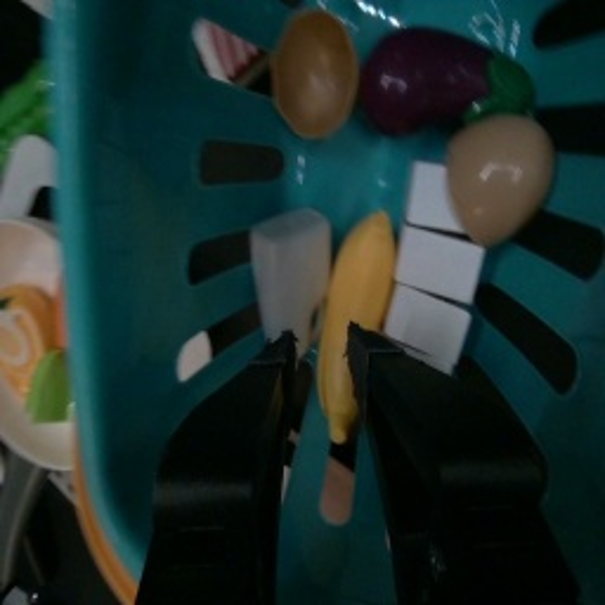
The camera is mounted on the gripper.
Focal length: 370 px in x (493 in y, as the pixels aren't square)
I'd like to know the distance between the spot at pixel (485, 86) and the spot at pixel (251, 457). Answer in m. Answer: Roughly 0.163 m
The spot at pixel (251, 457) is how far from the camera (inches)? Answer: Roughly 3.0 in
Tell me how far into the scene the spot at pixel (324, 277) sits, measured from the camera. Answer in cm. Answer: Roughly 21.1 cm
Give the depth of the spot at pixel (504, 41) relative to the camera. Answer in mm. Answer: Roughly 174 mm
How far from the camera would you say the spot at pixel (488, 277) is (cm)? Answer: Roughly 18.9 cm
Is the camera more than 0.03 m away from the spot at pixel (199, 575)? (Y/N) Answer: Y
